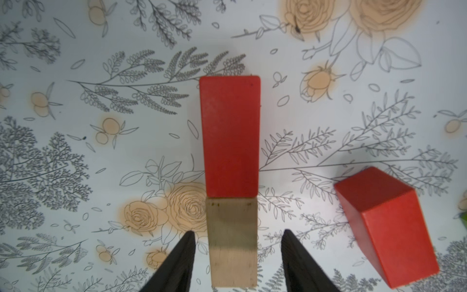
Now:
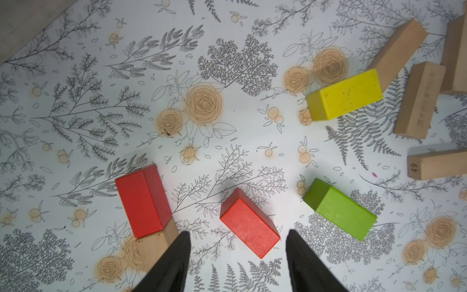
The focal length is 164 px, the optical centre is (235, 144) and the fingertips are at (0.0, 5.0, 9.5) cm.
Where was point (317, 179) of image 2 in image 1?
out of view
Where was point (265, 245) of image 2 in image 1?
[413, 273]
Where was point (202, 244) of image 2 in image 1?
[280, 228]
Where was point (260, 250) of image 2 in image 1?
[401, 275]
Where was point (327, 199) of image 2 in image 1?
out of view
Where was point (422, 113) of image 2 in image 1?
out of view
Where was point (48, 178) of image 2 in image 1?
[66, 45]
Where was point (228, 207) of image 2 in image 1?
[380, 199]
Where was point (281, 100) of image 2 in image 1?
out of view
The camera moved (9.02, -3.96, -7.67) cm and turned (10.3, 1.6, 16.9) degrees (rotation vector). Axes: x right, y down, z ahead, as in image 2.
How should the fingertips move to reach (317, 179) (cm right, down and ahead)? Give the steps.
In image 1: out of view, so can't triangulate
Depth by eye ≈ 18.8 cm
Right of the camera ≈ 9.4 cm
Down from the camera ≈ 3.7 cm
Offset = (right, down, depth) − fingertips = (9.4, 3.7, 18.8) − (0.0, 5.0, 9.5) = (9.4, -1.3, 9.3) cm
Between the fingers? no
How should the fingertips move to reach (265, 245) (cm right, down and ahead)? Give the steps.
In image 1: (413, 273)
Lens distortion: small
Without the rotation = (413, 273) rotated by (-10.3, -1.6, -16.9) degrees = (464, 254)
Disparity in x = 464 − 265 = 199 px
Pixels from centre = 464 − 235 = 229 px
Depth = (focal length × move right − pixels from centre × move ahead) ÷ disparity = (164 × 9.02 − 229 × (-7.67)) ÷ 199 = (1479.28 − (-1756.43)) ÷ 199 = 3235.71 ÷ 199 = 16.3 cm
Right of the camera ≈ 2.9 cm
Down from the camera ≈ 9.4 cm
Offset = (right, down, depth) − fingertips = (2.9, 9.4, 16.3) − (0.0, 5.0, 9.5) = (2.9, 4.4, 6.8) cm
Between the fingers? no
